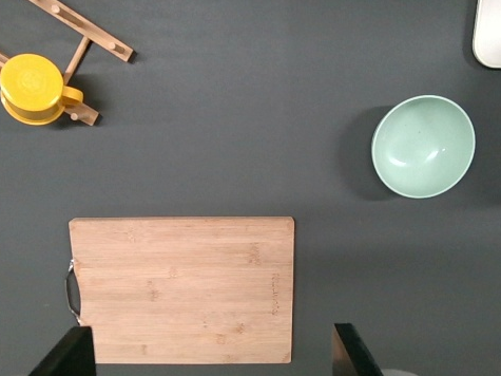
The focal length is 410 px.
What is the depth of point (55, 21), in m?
0.548
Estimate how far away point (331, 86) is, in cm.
56.6
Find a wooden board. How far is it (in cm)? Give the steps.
Position in the image: (179, 289)
Edge pixels: (80, 290), (292, 290)
Size in the image = 292 - 80 = 212 px
Actual size ≈ 32.4 cm
Distance = focal length * actual size / size in the image = 410 * 32.4 / 212 = 62.7 cm
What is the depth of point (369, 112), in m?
0.574
